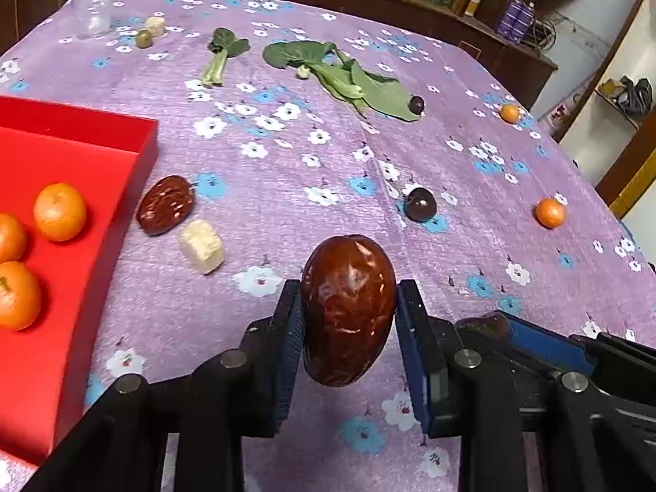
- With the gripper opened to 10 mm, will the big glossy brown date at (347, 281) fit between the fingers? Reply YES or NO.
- NO.
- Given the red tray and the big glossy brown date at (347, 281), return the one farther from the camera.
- The red tray.
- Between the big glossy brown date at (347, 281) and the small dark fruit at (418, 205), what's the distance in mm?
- Around 188 mm.
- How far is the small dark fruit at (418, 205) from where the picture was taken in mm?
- Around 284 mm.
